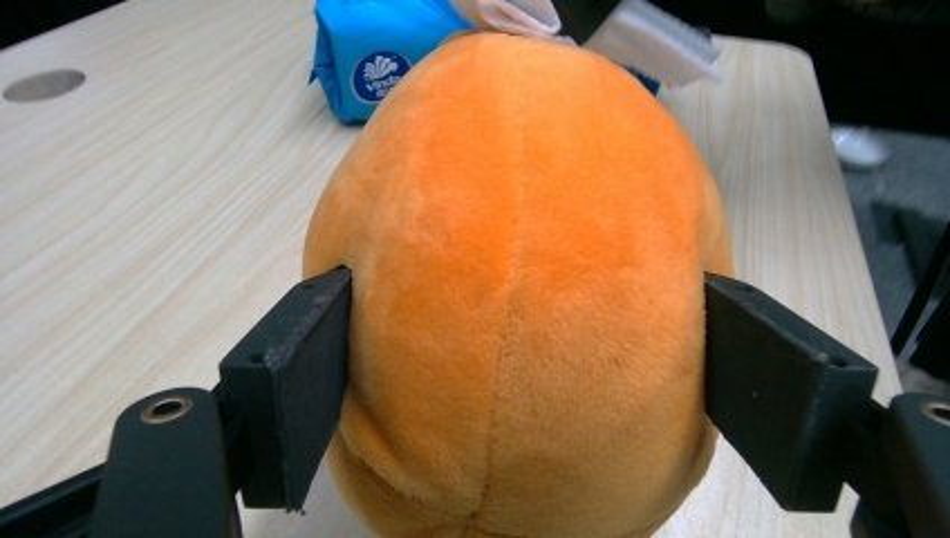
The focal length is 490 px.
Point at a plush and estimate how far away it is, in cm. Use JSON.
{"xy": [518, 218], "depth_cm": 7.3}
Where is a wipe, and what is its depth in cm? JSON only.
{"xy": [377, 34], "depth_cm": 26.3}
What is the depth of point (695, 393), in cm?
8.0
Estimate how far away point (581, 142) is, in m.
0.08
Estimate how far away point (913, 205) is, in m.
1.26
